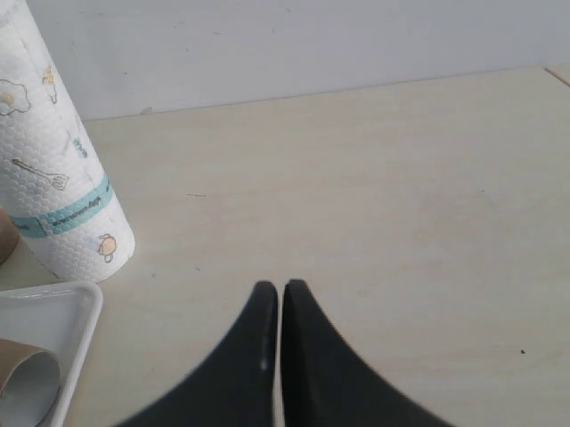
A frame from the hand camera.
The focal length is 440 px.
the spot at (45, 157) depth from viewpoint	0.324 metres
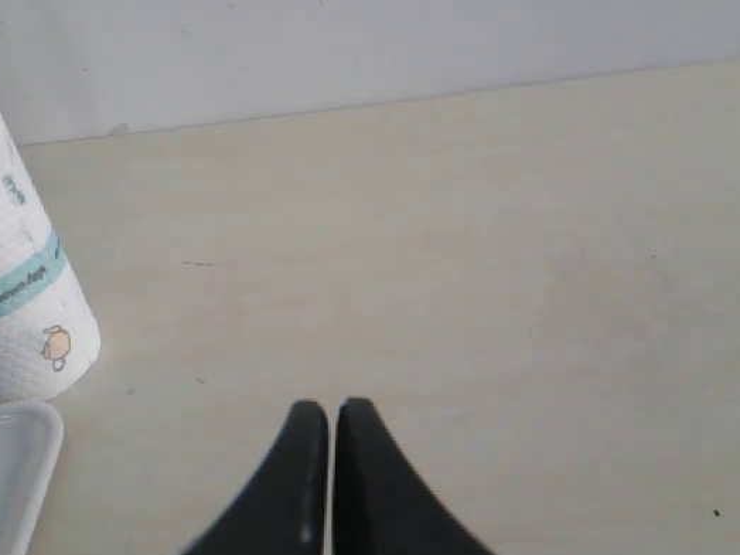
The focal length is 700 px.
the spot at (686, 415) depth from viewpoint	0.344 metres
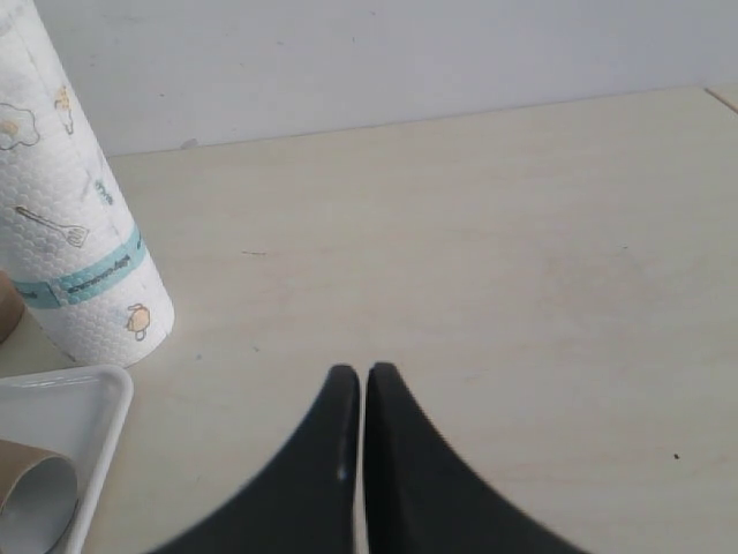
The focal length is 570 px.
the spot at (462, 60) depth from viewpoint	0.631 metres
